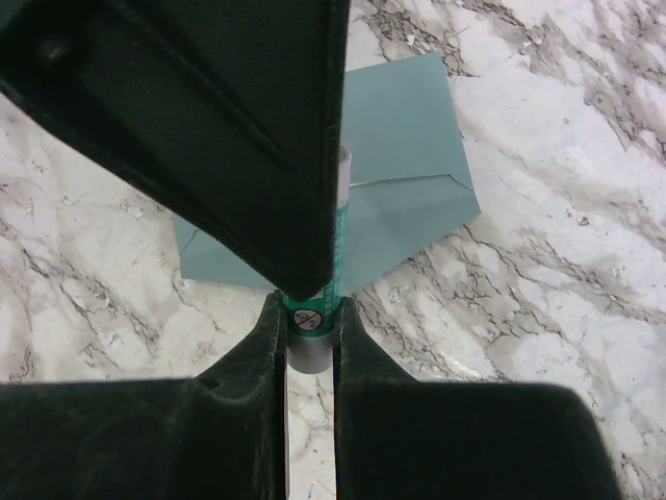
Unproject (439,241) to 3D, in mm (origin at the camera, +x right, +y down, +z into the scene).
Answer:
(75, -9, 295)

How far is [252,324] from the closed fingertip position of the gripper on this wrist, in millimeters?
160

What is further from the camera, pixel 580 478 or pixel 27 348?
pixel 27 348

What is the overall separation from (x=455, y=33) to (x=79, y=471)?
0.350 metres

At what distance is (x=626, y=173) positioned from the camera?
0.293 meters

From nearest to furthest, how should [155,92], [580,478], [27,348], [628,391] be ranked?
1. [580,478]
2. [155,92]
3. [628,391]
4. [27,348]

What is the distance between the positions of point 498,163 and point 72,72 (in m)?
0.283

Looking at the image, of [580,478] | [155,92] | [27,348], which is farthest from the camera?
[27,348]

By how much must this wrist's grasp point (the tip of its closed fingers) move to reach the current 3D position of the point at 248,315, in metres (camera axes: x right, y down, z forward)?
(-0.058, 0.026, 0.147)

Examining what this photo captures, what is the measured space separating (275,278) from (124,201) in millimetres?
257

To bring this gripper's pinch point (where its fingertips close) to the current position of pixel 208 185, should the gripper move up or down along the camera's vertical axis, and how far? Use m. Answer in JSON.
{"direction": "up", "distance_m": 0.034}

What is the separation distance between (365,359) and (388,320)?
208 millimetres

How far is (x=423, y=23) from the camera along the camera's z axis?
309 mm

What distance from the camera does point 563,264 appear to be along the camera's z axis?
0.951 ft

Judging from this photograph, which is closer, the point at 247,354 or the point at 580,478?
the point at 580,478

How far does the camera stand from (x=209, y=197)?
8.8cm

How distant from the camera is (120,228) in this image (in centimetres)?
30.6

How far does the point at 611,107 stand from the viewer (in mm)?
298

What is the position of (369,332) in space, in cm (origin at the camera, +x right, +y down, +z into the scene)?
(2.4, 5.7, 29.2)

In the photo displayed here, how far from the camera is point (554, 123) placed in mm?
299

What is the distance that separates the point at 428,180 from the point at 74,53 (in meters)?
0.255

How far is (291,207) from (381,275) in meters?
0.208

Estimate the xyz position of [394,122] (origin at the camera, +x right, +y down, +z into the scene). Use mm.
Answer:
(44, -97, 303)

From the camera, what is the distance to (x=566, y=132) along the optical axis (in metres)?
0.298

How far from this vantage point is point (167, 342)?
0.298 m

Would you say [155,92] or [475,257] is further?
[475,257]

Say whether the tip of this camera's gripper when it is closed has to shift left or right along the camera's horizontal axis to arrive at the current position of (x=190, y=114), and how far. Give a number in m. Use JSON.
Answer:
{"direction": "left", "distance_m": 0.023}
